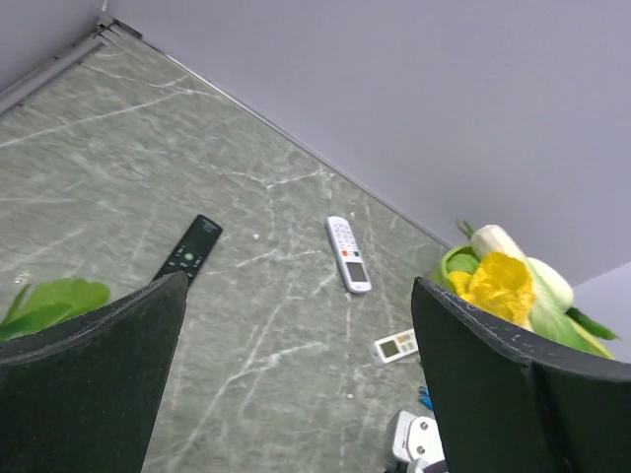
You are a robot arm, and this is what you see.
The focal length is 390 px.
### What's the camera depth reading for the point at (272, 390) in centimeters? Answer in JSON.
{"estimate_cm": 45.0}

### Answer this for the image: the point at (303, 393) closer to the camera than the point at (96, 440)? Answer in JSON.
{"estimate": false}

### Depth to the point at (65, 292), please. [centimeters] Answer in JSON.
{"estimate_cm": 32.7}

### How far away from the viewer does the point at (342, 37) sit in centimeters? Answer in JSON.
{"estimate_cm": 64.8}

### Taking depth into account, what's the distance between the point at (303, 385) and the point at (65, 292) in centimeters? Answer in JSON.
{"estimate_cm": 28.6}

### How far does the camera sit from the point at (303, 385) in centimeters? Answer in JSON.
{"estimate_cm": 47.9}

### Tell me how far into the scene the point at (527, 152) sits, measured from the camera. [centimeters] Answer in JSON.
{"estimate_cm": 74.9}

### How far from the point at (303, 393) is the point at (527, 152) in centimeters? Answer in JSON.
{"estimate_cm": 62.7}

